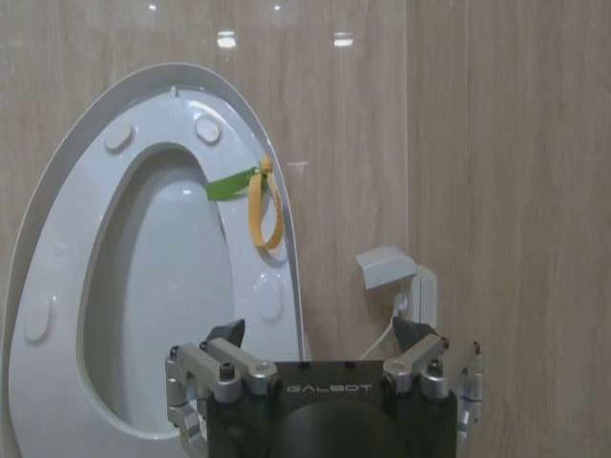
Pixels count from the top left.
### Which one is deeper in the image, the point at (207, 274) or the point at (570, 261)?
the point at (207, 274)

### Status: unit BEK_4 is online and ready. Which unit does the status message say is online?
The unit online is BEK_4.

### Which one is farther, camera-wise: the point at (214, 46) or the point at (64, 310)?
the point at (214, 46)

### For this image, determine the depth of the lid at pixel (57, 248). I need it in millimeters.
around 405 millimeters

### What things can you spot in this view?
Toilet seat and lid, coloured strap, white wall fixture, gripper, beige wall.

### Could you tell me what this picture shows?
A robot gripper is in front of a raised white toilet seat with a green and yellow strap attached, against a shiny beige wall.

